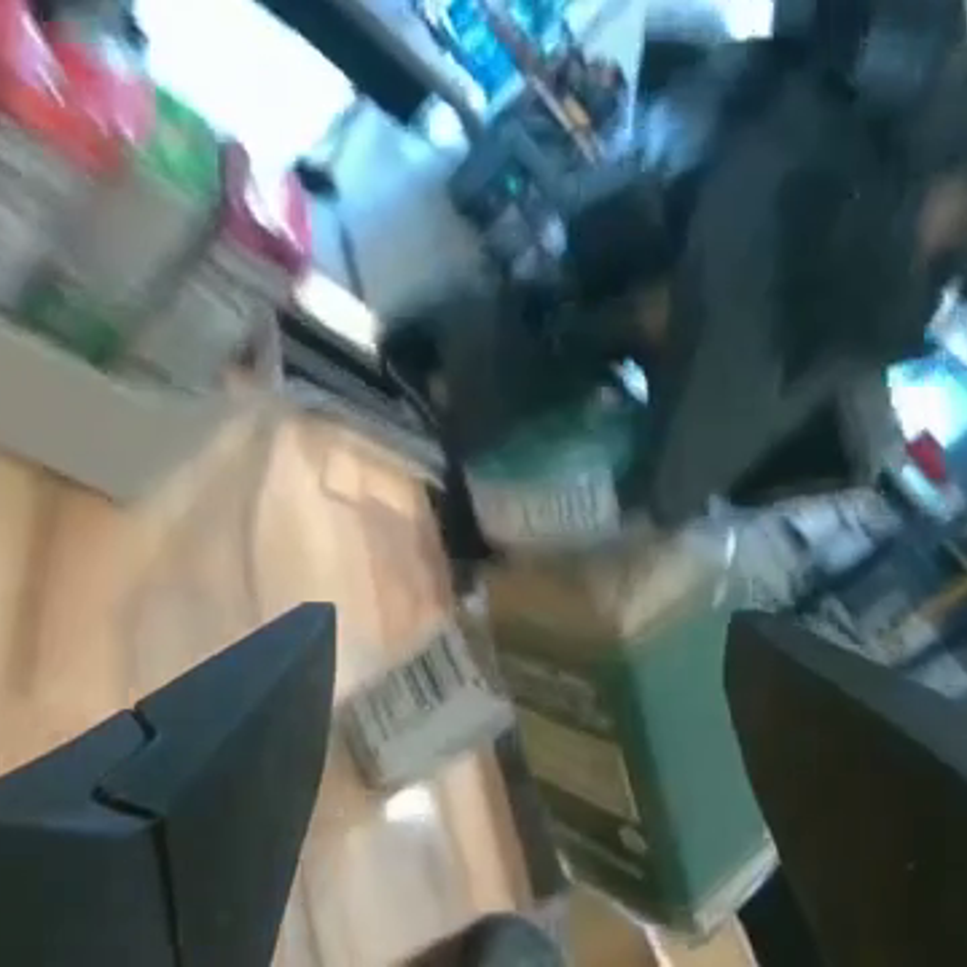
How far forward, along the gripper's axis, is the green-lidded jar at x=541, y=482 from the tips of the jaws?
It's 77mm.

